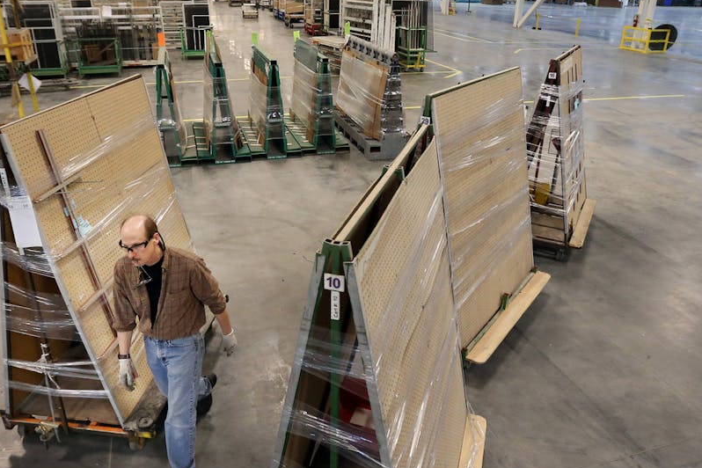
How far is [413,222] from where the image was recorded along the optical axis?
271cm

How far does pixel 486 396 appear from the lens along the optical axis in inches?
161

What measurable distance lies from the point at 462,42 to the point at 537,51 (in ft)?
10.8

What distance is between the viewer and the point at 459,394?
3377 millimetres

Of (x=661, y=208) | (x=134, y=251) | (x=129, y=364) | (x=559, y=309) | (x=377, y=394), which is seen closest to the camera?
(x=377, y=394)

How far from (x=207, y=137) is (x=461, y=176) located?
607cm

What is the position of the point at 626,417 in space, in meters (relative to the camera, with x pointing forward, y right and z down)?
(3.93, 1.95, 1.30)

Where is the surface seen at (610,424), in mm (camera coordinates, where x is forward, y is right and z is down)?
(3864, 1803, 1327)

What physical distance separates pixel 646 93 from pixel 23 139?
14837 mm

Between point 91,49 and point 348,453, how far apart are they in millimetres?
15986

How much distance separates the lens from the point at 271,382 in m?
4.18

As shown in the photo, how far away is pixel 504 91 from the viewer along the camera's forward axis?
16.4ft

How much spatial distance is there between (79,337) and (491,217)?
3239 millimetres

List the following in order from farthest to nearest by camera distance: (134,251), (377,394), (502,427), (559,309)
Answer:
(559,309) > (502,427) > (134,251) > (377,394)

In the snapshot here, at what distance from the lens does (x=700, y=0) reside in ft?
156

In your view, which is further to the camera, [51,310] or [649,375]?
[649,375]

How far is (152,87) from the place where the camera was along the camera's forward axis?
1393 centimetres

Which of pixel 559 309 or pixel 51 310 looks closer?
pixel 51 310

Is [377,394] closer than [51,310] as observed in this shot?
Yes

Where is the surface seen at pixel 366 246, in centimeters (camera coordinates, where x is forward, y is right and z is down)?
(203, 6, 5)

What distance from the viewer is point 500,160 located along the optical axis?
15.9ft

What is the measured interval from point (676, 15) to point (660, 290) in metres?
40.0

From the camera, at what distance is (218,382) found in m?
4.18
